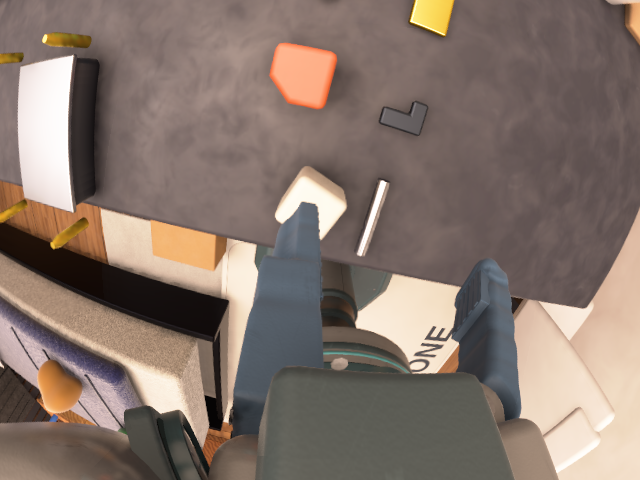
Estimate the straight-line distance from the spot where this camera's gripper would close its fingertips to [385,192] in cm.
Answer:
14.5

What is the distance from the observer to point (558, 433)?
0.397 metres

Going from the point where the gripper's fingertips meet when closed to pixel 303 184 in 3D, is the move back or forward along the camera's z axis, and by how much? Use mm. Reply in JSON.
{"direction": "forward", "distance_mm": 81}

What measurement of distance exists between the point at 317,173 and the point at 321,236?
0.062m

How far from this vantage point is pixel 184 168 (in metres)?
0.274

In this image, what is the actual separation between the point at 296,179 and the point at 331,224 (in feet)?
0.173

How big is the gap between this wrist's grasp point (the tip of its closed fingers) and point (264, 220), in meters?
0.162

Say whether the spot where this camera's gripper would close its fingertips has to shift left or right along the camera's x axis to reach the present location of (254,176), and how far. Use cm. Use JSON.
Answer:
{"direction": "left", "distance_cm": 6.4}

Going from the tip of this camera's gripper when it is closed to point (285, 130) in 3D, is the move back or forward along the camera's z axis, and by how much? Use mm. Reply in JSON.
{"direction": "forward", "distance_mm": 106}

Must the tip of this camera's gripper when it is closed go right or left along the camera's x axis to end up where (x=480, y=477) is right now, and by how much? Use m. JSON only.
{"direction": "right", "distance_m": 0.022}

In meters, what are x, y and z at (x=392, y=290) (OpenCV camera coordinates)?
(0.331, 0.230, 1.229)

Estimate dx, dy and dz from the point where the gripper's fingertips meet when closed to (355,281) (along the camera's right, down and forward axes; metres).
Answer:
(0.131, 0.154, 0.835)

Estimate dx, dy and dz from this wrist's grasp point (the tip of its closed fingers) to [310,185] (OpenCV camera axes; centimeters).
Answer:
(-0.4, -4.1, 8.1)

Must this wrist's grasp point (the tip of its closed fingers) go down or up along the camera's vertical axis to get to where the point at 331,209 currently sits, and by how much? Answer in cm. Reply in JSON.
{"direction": "up", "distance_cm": 2.1}

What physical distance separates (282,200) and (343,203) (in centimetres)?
5.8

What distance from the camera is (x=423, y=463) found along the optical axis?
0.072ft

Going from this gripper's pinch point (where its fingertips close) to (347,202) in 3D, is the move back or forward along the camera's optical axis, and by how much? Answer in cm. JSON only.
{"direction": "forward", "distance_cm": 14.0}

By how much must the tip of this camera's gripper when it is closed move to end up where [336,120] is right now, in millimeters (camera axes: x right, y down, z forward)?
(20, -110, 101)

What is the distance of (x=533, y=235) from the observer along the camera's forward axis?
302 mm

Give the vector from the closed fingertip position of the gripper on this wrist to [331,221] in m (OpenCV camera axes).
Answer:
(0.014, -0.011, 0.096)
